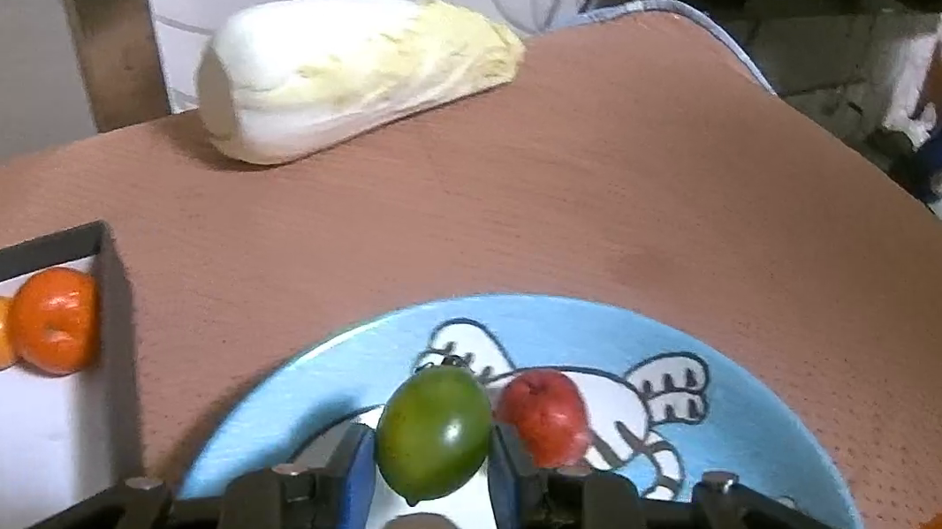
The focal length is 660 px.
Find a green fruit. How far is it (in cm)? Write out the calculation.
Location: (432, 435)
Endpoints: (397, 390), (470, 477)
Apparent span = √((470 - 397)² + (477 - 390)²) = 114 px
Physical span ≈ 2.6 cm
Distance = focal length × physical span / apparent span = 660 × 2.6 / 114 = 15.1 cm
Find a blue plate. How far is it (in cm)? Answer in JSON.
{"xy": [672, 411], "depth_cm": 21.6}
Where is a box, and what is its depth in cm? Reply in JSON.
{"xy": [4, 435], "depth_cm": 21.5}
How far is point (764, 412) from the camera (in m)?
0.197
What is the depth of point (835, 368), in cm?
24.6
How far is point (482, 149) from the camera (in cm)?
35.8
